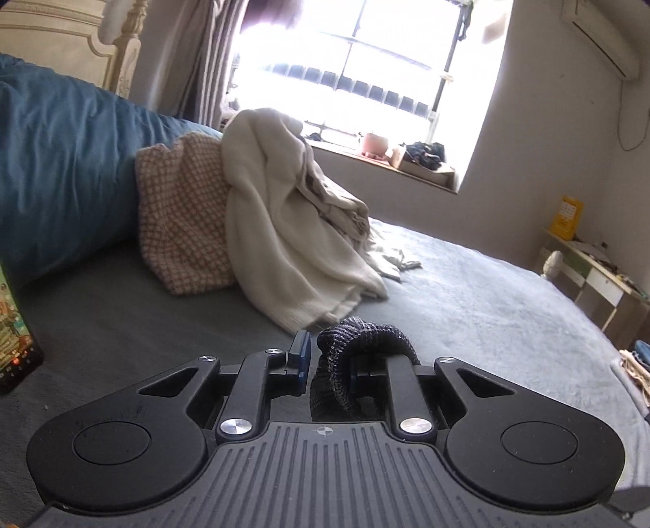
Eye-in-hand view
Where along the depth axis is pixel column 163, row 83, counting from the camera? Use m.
1.171
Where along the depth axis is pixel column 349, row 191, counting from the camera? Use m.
1.612
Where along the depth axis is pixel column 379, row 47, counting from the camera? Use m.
1.788
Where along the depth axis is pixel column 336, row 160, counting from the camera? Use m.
1.563
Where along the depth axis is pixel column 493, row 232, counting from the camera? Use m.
1.641
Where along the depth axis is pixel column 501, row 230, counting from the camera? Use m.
1.629
